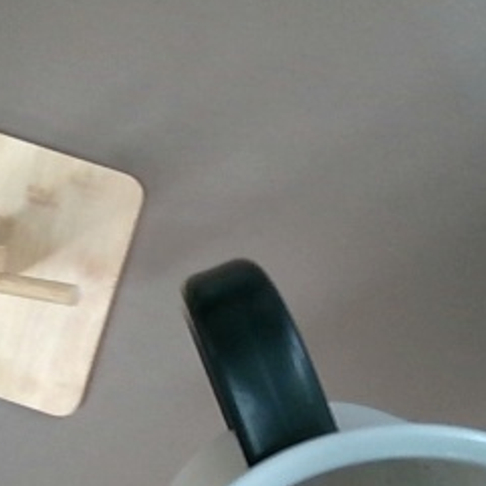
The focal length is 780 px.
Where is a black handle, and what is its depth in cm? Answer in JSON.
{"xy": [261, 359], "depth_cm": 13.3}
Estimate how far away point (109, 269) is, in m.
0.494
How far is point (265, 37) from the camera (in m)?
0.480
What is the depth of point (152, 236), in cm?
49.9
